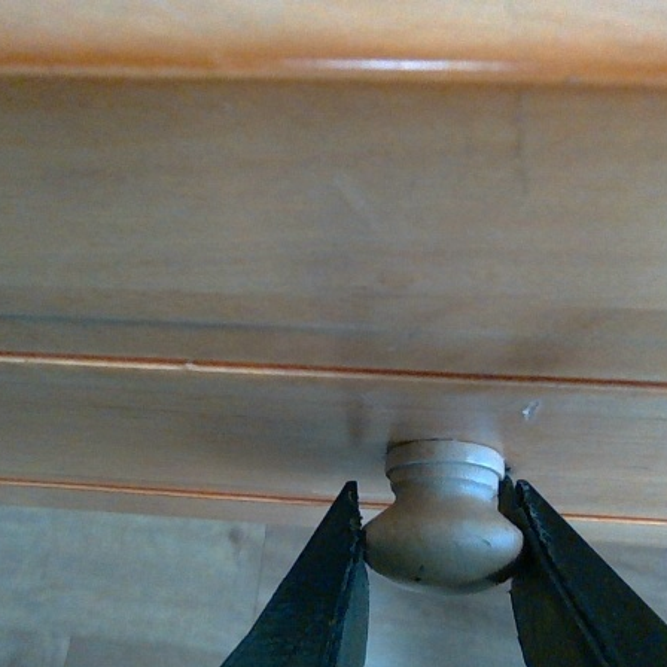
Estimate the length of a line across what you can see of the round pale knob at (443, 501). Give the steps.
Actual size ≈ 2.1 cm
Edge pixels: (443, 441), (443, 590)
Size in pixels = 590 - 441 = 149 px
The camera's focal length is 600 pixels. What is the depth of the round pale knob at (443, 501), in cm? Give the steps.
Distance from the camera = focal length · actual size / size in pixels = 600 · 2.1 / 149 = 8.5 cm
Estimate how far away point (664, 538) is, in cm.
13.7
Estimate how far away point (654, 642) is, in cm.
6.4
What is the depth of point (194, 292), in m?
0.07
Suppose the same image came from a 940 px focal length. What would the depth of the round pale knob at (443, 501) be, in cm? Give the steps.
Distance from the camera = focal length · actual size / size in pixels = 940 · 2.1 / 149 = 13.2 cm
